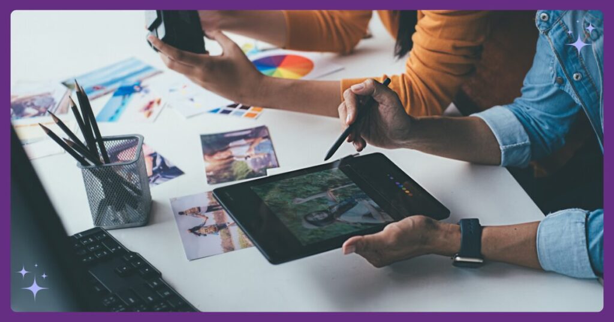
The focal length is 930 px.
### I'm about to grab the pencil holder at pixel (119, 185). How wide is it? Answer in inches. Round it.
3 in.

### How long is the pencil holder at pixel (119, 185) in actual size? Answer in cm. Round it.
12 cm.

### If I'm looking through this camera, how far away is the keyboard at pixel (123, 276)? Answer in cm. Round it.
110 cm.

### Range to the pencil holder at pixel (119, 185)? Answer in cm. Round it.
117 cm.

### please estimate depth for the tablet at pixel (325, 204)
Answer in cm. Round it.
114 cm.

